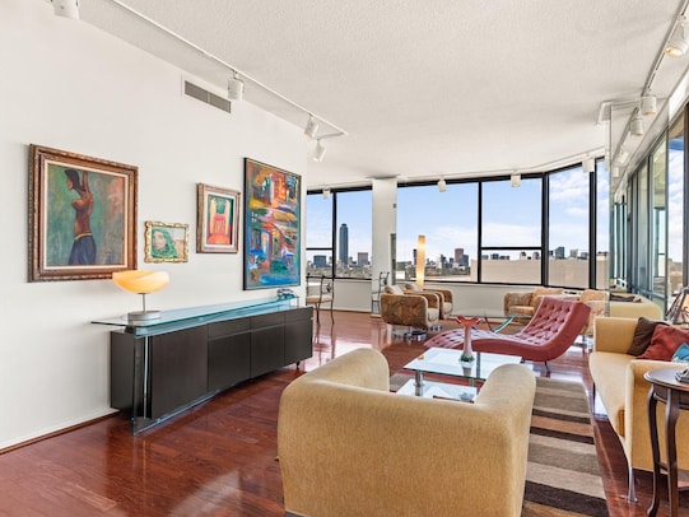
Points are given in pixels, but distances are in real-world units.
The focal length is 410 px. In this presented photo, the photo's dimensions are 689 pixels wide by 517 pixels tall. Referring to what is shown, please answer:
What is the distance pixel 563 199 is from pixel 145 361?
7452 mm

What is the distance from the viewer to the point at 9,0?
8.81 ft

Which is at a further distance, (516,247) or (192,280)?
(516,247)

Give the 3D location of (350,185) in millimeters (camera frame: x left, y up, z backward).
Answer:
(-161, 1736, -9649)

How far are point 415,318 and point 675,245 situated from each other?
4.36m

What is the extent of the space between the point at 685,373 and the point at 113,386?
368 centimetres

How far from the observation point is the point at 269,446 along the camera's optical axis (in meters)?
2.74

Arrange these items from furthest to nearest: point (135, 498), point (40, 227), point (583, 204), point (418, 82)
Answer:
point (583, 204) → point (418, 82) → point (40, 227) → point (135, 498)

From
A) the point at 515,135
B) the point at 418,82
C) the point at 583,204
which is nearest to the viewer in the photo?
the point at 418,82

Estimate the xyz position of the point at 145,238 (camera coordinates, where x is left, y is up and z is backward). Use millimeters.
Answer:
(1671, 166, -3489)

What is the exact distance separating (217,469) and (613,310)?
14.0 feet

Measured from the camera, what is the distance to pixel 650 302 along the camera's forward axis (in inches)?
152

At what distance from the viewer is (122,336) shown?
10.5 feet

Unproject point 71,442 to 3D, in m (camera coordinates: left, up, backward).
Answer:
(1.84, -1.24, -2.80)

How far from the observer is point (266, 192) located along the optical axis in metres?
4.77

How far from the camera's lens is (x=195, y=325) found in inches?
135

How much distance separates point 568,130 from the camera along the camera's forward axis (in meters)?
5.27

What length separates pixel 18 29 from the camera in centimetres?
273

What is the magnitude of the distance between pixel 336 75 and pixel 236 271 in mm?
2238

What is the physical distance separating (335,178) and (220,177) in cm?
498

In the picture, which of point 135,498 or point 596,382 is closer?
point 135,498

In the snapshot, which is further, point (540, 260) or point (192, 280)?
point (540, 260)

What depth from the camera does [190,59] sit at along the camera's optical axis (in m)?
3.57
